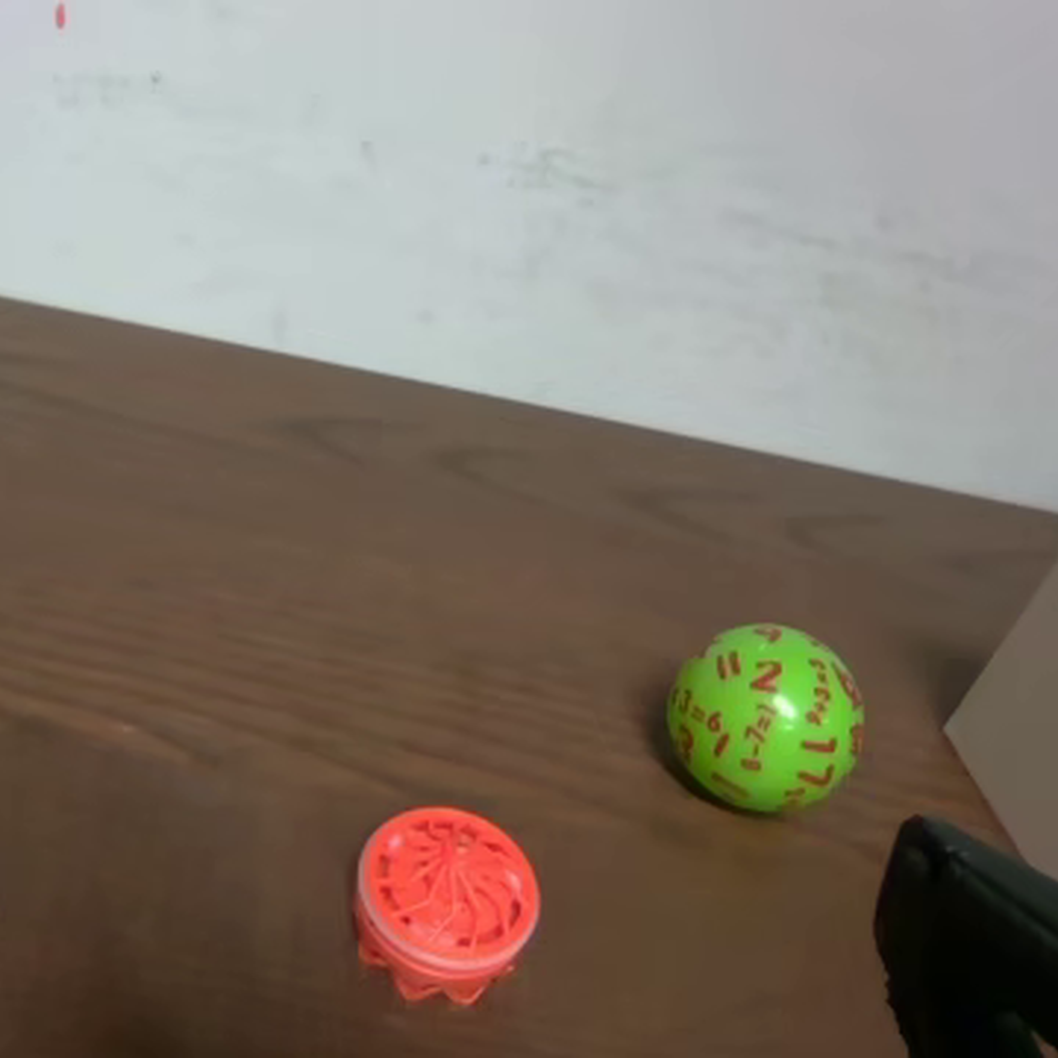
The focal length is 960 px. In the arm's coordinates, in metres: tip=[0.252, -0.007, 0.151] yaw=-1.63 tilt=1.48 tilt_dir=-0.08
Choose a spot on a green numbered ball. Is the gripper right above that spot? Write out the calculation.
Green numbered ball: at (768, 700)
Where the gripper would land: below the image
Offset right in the image ~ 0.146 m
Offset up in the image ~ 0.176 m
Image right, in the arm's axes = (cos(yaw), sin(yaw)) = (cos(-1.63), sin(-1.63)) = (-0.059, -0.998)
Image up, in the arm's axes = (-sin(yaw), cos(yaw)) = (0.998, -0.059)
Move = offset right * image right + offset up * image up = 0.146 * (-0.059, -0.998) + 0.176 * (0.998, -0.059) = (0.167, -0.156) m
New position = tip + move = (0.252, -0.007) + (0.167, -0.156) = (0.419, -0.163) m
Length of the move = sqrt(0.167**2 + (-0.156)**2) = 0.229 m
Lined up (within 0.02 m)? 0.229 >= 0.02, so no
